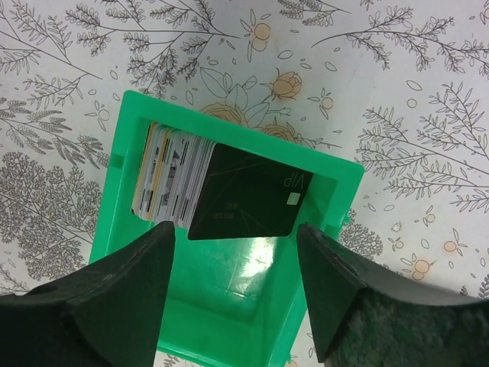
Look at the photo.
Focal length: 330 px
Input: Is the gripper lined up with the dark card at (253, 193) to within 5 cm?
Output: Yes
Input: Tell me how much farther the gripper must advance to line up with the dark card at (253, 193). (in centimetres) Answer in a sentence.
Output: Along the tool axis, the dark card at (253, 193) sits beyond the tool tip by 3.6 cm.
